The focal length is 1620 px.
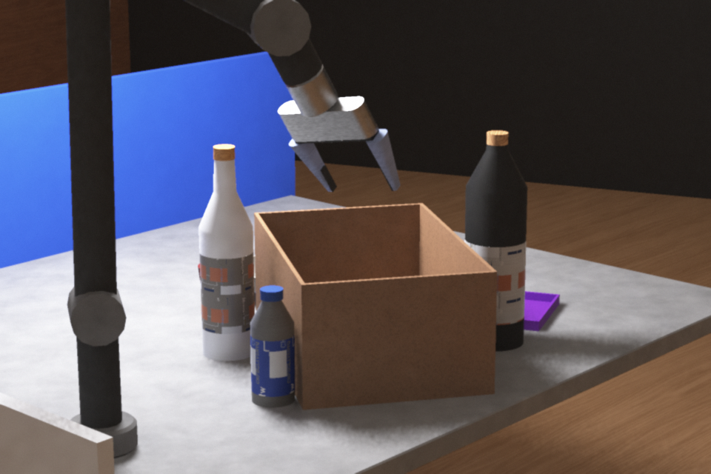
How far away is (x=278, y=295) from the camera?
6.864 feet

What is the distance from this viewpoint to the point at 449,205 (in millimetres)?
5624

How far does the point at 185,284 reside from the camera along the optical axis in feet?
8.688

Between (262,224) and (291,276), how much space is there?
0.241 metres

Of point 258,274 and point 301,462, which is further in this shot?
point 258,274

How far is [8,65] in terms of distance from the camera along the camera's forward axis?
226.79 inches

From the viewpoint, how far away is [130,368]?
2.261m

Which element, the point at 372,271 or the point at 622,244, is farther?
the point at 622,244

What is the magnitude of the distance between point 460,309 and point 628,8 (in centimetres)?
373.9

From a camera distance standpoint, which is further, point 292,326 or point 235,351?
point 235,351

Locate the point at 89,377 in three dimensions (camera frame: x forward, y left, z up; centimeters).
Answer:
(193.6, 31.7, -16.8)

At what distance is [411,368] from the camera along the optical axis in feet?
6.967

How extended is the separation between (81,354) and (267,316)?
26.7 centimetres

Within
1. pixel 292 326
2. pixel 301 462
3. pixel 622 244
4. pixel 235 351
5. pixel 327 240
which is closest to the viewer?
pixel 301 462

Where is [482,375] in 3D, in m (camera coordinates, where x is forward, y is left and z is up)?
(2.149, -0.169, -0.184)

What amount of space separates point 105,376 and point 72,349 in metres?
0.418

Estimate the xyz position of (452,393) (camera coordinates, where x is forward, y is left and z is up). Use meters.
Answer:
(2.146, -0.129, -0.208)

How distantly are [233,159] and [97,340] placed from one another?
42.7 centimetres

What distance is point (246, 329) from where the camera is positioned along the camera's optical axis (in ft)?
7.511

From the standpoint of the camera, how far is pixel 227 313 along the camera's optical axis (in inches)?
89.41

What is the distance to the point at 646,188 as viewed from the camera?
18.984ft

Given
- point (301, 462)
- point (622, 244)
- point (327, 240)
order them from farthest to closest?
point (622, 244) > point (327, 240) > point (301, 462)

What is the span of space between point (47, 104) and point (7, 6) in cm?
310.4
